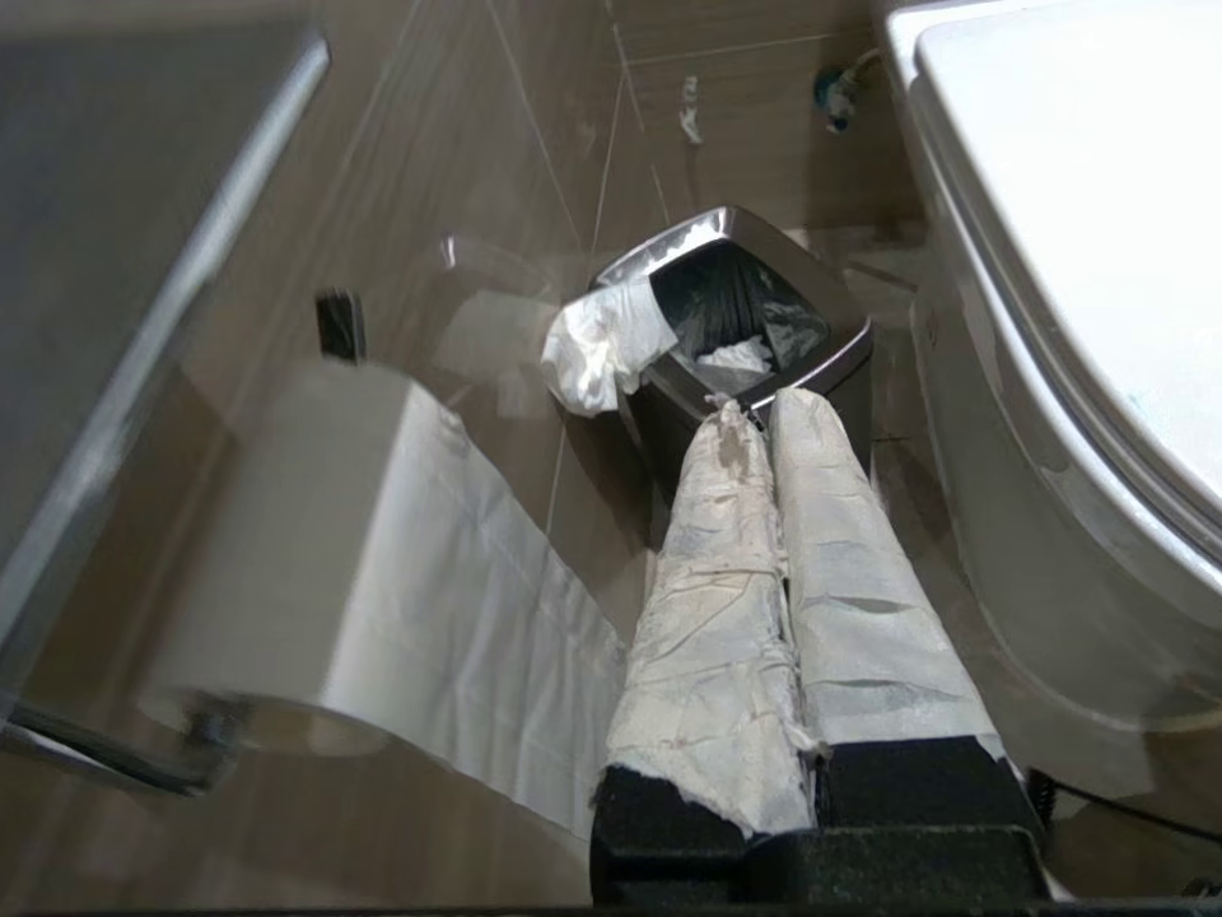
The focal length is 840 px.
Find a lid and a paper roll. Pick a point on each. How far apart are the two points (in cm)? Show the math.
Lid: at (1220, 157), depth ~ 47.6 cm
Paper roll: at (387, 613), depth ~ 23.8 cm
Difference across the image ~ 45.0 cm
Depth difference = 47.6 - 23.8 = 23.8 cm
Distance = sqrt(difference across the image**2 + depth difference**2) = sqrt(45.0**2 + 23.8**2) = 50.9 cm
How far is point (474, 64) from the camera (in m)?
0.561
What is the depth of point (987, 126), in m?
0.528
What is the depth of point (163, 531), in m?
0.289
